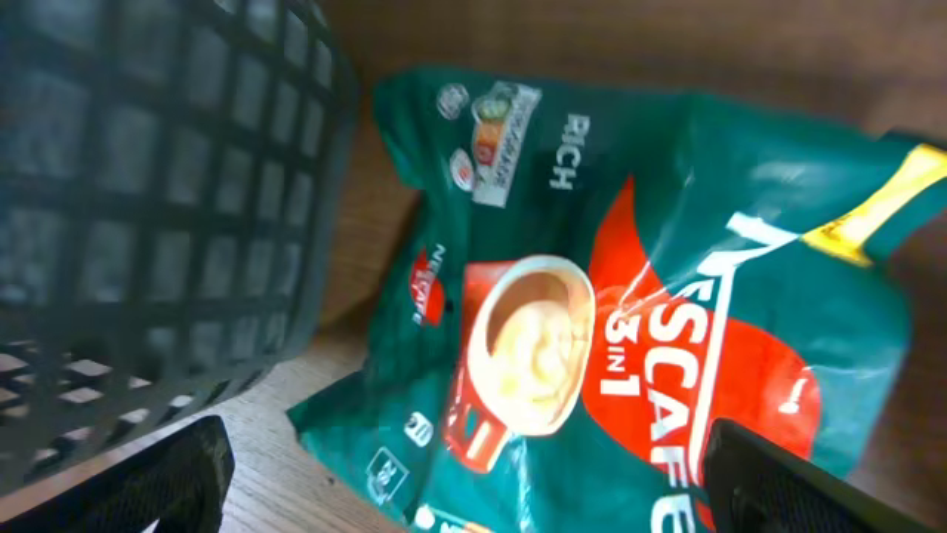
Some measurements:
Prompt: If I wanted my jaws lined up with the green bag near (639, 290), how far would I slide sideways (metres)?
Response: Around 0.060 m right.

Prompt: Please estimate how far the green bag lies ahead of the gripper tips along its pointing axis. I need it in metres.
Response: Approx. 0.079 m.

